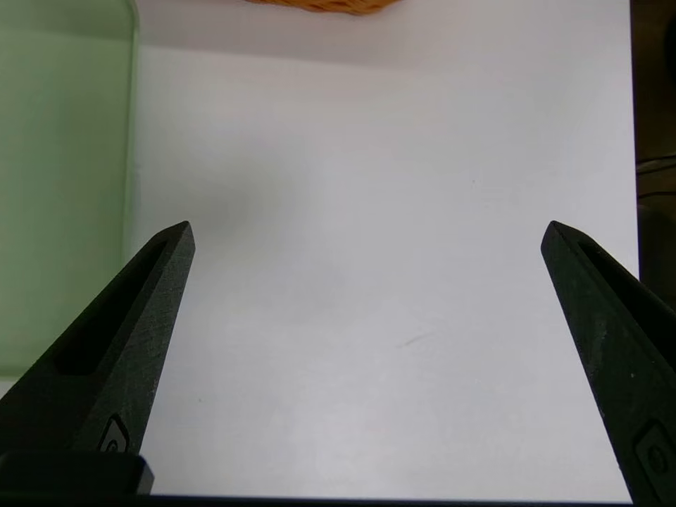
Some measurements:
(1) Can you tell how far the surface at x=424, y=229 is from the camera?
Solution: 34.8 cm.
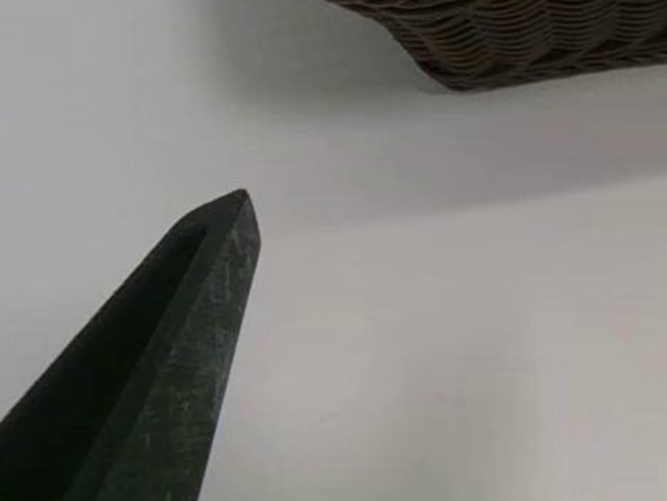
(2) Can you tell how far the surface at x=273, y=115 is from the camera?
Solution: 36.2 cm.
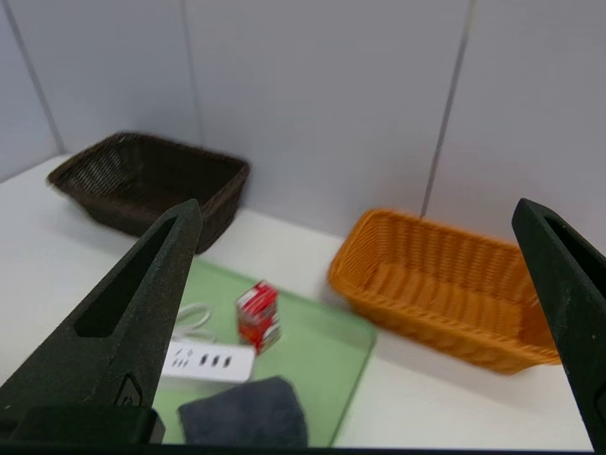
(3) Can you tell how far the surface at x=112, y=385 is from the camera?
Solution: 6.9 cm.
